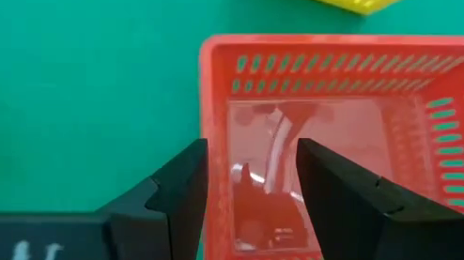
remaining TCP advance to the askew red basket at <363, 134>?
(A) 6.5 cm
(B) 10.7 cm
(A) 6.5 cm
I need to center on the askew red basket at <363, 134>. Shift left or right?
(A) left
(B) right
(B) right
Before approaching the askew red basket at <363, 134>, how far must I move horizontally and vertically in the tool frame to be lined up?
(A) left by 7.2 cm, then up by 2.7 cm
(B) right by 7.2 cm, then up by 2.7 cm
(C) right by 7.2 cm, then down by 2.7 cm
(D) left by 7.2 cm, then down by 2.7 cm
(C) right by 7.2 cm, then down by 2.7 cm
